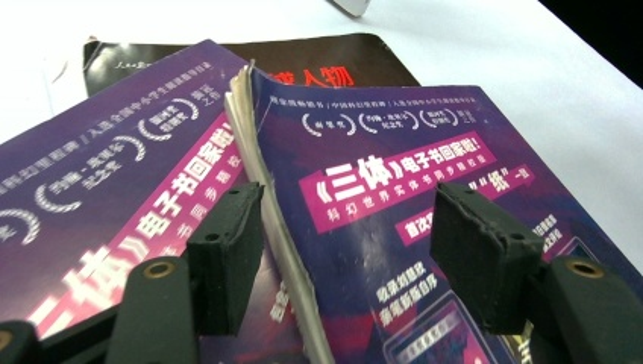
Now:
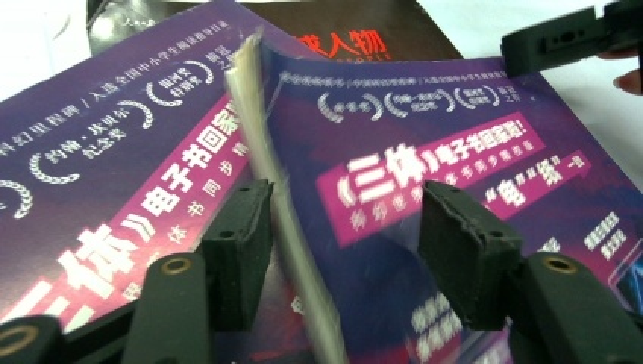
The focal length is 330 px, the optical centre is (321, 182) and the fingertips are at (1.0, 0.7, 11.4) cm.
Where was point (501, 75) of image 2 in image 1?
[459, 100]
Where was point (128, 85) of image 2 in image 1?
[122, 123]
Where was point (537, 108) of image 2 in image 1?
[490, 129]
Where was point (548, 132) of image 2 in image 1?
[498, 149]
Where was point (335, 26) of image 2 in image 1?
[308, 63]
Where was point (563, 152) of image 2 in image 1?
[511, 165]
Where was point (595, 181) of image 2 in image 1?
[537, 189]
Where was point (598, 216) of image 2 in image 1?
[539, 217]
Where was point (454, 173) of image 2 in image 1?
[416, 180]
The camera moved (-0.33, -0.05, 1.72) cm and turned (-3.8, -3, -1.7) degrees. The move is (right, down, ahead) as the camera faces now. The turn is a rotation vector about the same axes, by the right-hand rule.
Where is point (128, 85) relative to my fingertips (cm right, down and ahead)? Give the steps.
Match in image 1: (122, 123)
Lens distortion: small
Without the rotation = (122, 123) rotated by (3.8, 3, 1.7) degrees = (144, 97)
Parallax in x = 144 - 128 = 16 px
Pixels from centre = 144 - 321 = -177 px
Depth = (focal length × move right - pixels from centre × move ahead) / parallax = (330 × (-0.33) - (-177) × 1.72) / 16 = (-108.9 - (-304.44)) / 16 = 195.54 / 16 = 12.2 cm
Right of the camera = (x - centre x) × depth / focal length = (128 - 321) × 12.2 / 330 = -7.1 cm
Down from the camera = (y - centre y) × depth / focal length = (85 - 182) × 12.2 / 330 = -3.6 cm
Offset = (right, down, depth) - fingertips = (-7.1, -3.6, 12.2) - (1.0, 0.7, 11.4) = (-8.1, -4.3, 0.8) cm
Between the fingers? no
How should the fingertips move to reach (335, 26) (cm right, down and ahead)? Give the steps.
Match in image 1: (308, 63)
Lens distortion: small
Without the rotation = (308, 63) rotated by (3.8, 3, 1.7) degrees = (329, 38)
Parallax in y = 38 - 26 = 12 px
Pixels from centre = 38 - 182 = -144 px
Depth = (focal length × move down - pixels from centre × move ahead) / parallax = (330 × (-0.05) - (-144) × 1.72) / 12 = (-16.5 - (-247.68)) / 12 = 231.18 / 12 = 19.3 cm
Right of the camera = (x - centre x) × depth / focal length = (335 - 321) × 19.3 / 330 = 0.8 cm
Down from the camera = (y - centre y) × depth / focal length = (26 - 182) × 19.3 / 330 = -9.1 cm
Offset = (right, down, depth) - fingertips = (0.8, -9.1, 19.3) - (1.0, 0.7, 11.4) = (-0.2, -9.8, 7.9) cm
Between the fingers? no
